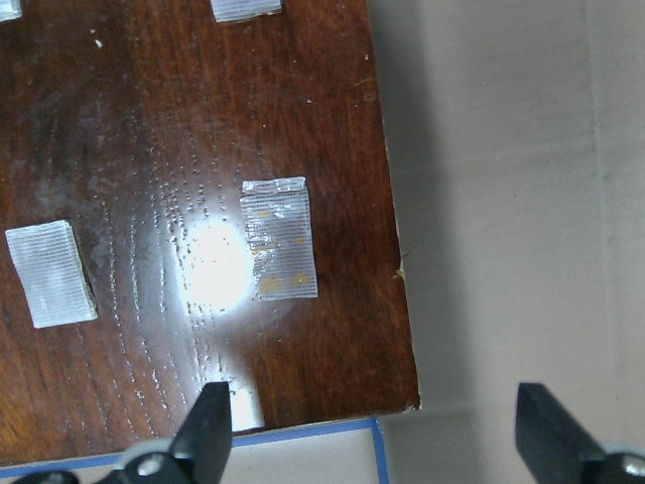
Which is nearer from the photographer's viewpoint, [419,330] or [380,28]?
[380,28]

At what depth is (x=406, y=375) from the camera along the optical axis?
0.243 meters

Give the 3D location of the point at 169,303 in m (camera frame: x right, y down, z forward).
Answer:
(-0.082, 0.032, 0.244)

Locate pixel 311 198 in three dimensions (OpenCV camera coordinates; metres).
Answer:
(-0.008, -0.021, 0.232)

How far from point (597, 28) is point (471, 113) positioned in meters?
0.131

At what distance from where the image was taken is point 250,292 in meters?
0.241

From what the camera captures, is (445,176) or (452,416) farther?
(452,416)

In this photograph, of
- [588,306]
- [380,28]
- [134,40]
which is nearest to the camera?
[134,40]

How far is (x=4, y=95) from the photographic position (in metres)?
0.229

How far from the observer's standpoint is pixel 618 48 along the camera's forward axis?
1.351 ft

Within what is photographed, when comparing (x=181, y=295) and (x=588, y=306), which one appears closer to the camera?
(x=181, y=295)

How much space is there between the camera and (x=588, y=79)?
1.360 feet

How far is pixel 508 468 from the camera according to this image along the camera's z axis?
1.526ft

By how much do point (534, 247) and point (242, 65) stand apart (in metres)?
0.328

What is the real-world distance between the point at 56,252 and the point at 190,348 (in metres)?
0.084

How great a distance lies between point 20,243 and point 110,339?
2.62 inches

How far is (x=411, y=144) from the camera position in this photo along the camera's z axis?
1.387ft

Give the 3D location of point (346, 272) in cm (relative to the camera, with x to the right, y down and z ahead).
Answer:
(1.0, 1.6, 23.7)

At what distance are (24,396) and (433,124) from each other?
364 mm

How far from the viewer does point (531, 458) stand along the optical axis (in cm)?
13.5

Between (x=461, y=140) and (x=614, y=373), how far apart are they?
0.892 ft

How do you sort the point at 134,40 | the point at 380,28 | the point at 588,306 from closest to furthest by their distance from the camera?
the point at 134,40 → the point at 380,28 → the point at 588,306

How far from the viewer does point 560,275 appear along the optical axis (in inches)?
17.25
